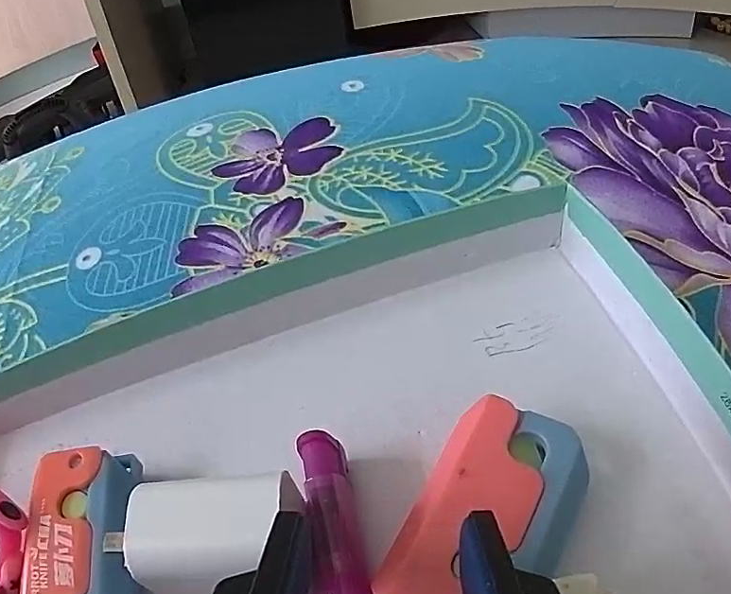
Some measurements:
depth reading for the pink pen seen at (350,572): 13.7cm
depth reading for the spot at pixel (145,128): 33.9cm
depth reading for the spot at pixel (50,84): 137.0cm
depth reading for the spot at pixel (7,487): 18.9cm
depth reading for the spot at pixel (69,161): 32.8cm
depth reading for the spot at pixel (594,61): 33.4cm
